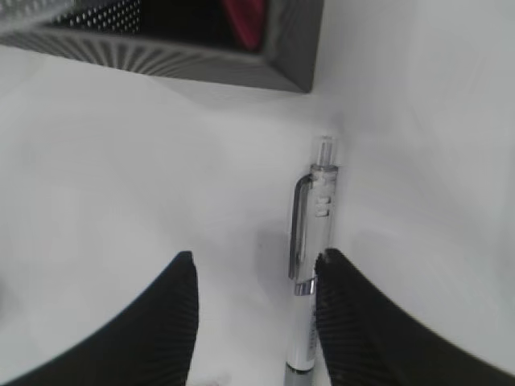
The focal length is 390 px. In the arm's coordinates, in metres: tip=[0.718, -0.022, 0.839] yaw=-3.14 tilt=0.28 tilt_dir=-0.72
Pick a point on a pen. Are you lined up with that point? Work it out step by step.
Pen: pixel (314, 200)
Going straight down, the gripper lands at: (274, 214)
Error right in the image ≈ 0.016 m
Error up in the image ≈ 0.008 m
Image right, in the arm's axes = (cos(yaw), sin(yaw)) = (cos(-3.14), sin(-3.14)) = (-1.000, -0.002)
Image up, in the arm's axes = (-sin(yaw), cos(yaw)) = (0.002, -1.000)
Move = error right × image right + error up × image up = 0.016 × (-1.000, -0.002) + 0.008 × (0.002, -1.000) = (-0.016, -0.008) m
New position = tip + move = (0.718, -0.022) + (-0.016, -0.008) = (0.702, -0.030) m
Distance to move = √((-0.016)² + (-0.008)²) = 0.018 m
Lined up (within 0.02 m)? 0.018 < 0.02, so yes
